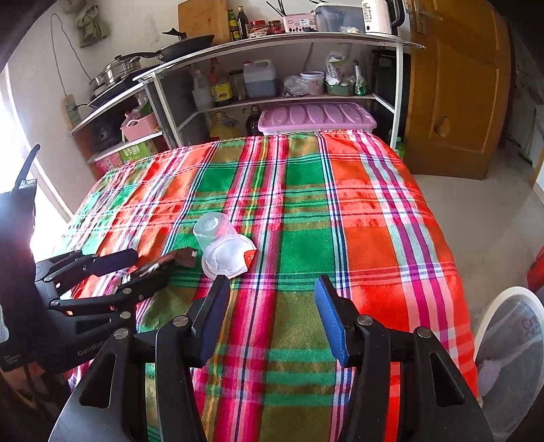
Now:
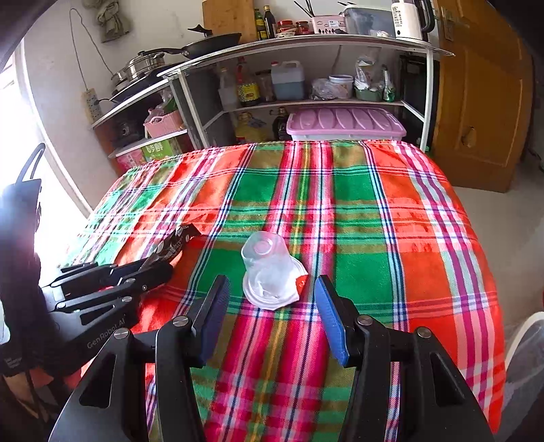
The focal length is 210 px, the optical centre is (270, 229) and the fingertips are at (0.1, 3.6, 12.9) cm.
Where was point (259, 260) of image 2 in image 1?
[216, 240]
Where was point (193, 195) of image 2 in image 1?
[163, 191]
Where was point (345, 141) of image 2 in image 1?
[301, 133]
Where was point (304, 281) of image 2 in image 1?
[253, 255]
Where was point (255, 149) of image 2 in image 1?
[218, 146]
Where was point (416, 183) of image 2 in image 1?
[367, 166]
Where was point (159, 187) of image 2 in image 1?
[134, 186]
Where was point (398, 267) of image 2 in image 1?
[341, 240]
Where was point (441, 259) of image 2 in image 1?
[387, 233]
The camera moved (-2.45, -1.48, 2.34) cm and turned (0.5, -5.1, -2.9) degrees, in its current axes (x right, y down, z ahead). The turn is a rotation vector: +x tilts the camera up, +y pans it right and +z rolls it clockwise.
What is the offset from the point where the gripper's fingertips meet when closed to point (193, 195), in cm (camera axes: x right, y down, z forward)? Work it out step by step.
Match in image 1: (163, 191)
Lens distortion: too large to triangulate
Depth ≈ 24.4 cm
Right of the camera ≈ -9.4 cm
Down from the camera ≈ -4.1 cm
Offset = (right, down, depth) − fingertips = (-9.4, -4.1, 24.4) − (0.1, 3.6, 12.9) = (-9.5, -7.7, 11.5) cm
Would closing now pinch that exact spot? no
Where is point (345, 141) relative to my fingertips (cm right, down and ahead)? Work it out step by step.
Match in image 1: (301, 133)
Lens distortion: too large to triangulate
Depth ≈ 26.0 cm
Right of the camera ≈ 10.4 cm
Down from the camera ≈ -12.1 cm
Offset = (right, down, depth) − fingertips = (10.4, -12.1, 26.0) − (0.1, 3.6, 12.9) = (10.3, -15.7, 13.1) cm
Would closing now pinch that exact spot? no
